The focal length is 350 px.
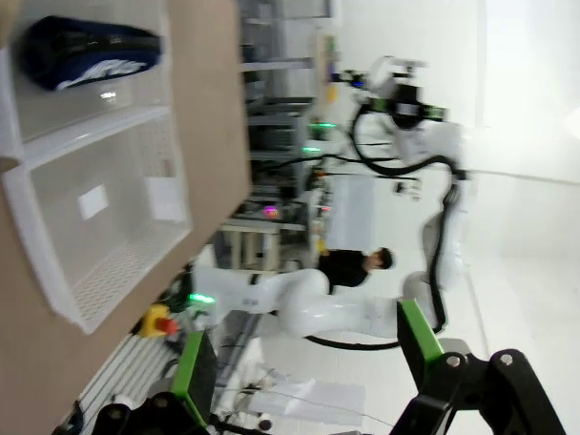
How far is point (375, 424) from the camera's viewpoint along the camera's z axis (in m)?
2.141

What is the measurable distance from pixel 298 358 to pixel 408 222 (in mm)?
2241

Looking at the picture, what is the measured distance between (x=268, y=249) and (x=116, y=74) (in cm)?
252.8

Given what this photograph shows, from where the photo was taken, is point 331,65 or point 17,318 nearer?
point 17,318

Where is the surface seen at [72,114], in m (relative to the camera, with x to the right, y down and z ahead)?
(-0.289, -0.137, 0.384)

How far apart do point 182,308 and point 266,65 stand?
1.774 meters

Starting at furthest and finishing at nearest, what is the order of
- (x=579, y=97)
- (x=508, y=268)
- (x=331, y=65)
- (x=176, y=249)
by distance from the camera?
(x=508, y=268)
(x=579, y=97)
(x=331, y=65)
(x=176, y=249)

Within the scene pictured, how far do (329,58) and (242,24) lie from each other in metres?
1.096

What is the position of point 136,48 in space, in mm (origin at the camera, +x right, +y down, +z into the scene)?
(-192, -213, 370)

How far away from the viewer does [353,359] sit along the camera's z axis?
10.197 feet

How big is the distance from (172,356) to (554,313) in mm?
4027

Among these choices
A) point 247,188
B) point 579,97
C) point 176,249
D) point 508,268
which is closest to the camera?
point 176,249

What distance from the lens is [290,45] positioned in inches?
154.35

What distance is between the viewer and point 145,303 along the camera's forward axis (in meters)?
0.586

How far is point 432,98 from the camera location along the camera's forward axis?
363.1 cm

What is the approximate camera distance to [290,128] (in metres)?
2.607

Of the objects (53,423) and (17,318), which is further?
(53,423)

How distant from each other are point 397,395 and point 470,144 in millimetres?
2916

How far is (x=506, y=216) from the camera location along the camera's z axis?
3.882 meters

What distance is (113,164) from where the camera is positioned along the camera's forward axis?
481 millimetres

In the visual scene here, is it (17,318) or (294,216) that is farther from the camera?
(294,216)

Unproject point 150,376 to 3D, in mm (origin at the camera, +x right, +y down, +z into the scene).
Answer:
(-366, 413, 789)

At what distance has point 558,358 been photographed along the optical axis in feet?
8.195
